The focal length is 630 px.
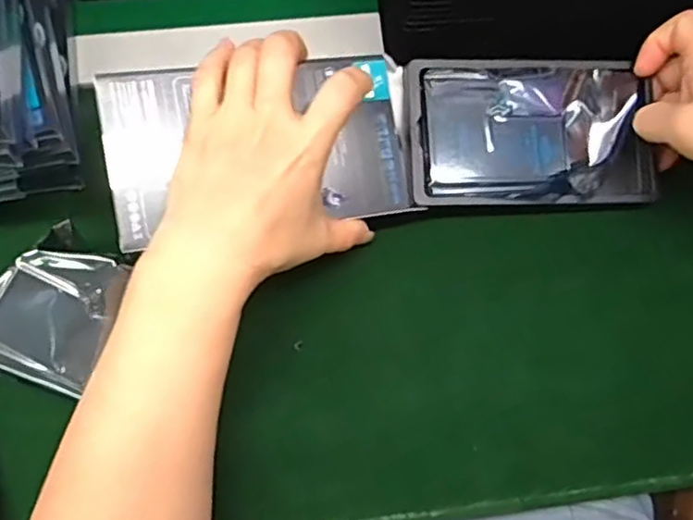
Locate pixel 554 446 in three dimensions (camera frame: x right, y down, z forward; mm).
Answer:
(121, 108, 365)

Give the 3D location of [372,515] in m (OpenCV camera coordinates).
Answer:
(0.014, 0.141, 0.348)

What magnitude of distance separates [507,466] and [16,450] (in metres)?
0.283

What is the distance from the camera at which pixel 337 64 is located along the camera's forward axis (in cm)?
37.3

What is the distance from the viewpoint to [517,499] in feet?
1.149

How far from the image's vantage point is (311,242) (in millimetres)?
333

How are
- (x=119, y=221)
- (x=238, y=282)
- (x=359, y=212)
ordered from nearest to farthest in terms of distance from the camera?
1. (x=238, y=282)
2. (x=119, y=221)
3. (x=359, y=212)

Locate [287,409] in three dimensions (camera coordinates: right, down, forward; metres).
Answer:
(-0.034, 0.087, 0.365)

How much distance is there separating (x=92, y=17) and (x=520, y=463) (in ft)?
1.368

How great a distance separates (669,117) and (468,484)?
238mm

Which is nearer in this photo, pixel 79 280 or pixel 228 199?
pixel 228 199

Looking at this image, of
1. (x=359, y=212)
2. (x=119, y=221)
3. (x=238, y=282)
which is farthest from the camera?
(x=359, y=212)

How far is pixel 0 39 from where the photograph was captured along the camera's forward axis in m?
0.317

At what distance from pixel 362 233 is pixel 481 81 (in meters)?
0.125

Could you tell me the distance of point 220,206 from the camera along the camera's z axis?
0.300 m

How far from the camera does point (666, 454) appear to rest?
0.366m

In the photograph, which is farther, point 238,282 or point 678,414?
point 678,414

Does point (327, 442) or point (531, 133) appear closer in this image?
point (327, 442)

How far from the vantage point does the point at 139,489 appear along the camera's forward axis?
279 millimetres

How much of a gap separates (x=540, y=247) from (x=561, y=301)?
1.42 inches

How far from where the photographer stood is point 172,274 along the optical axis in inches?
11.21

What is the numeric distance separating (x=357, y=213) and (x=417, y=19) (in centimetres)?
12.3

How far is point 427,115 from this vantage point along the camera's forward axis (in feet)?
1.289
